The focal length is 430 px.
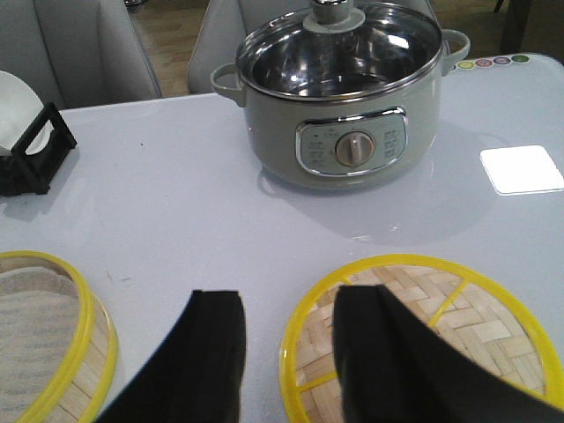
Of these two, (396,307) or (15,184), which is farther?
(15,184)

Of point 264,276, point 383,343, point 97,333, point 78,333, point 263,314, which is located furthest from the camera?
point 264,276

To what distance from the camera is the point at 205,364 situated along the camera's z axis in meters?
0.08

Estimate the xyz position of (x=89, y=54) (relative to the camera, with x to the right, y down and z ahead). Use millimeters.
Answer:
(-372, -288, 858)

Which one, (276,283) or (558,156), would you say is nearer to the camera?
(276,283)

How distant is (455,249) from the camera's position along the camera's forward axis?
459 millimetres

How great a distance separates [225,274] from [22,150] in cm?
33.5

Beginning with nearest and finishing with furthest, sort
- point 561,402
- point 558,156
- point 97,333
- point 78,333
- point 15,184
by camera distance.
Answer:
point 561,402, point 78,333, point 97,333, point 558,156, point 15,184

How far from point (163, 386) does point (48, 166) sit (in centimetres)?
65.8

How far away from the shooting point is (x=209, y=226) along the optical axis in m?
0.53

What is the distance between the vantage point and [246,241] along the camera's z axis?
50.5 centimetres

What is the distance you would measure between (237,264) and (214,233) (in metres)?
0.06

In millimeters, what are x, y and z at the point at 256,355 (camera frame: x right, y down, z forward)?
(-21, 143, 404)

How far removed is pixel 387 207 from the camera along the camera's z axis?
51.4cm

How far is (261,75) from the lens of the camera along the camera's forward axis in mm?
541

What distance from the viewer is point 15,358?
40.2 cm

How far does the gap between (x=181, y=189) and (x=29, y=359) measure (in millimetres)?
268

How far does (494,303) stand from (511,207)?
15.3 centimetres

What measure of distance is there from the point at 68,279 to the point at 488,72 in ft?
2.18

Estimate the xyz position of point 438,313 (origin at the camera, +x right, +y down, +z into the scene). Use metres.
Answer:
(0.135, 0.095, 0.369)

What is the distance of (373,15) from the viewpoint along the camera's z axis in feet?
1.75

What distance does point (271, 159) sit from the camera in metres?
0.52
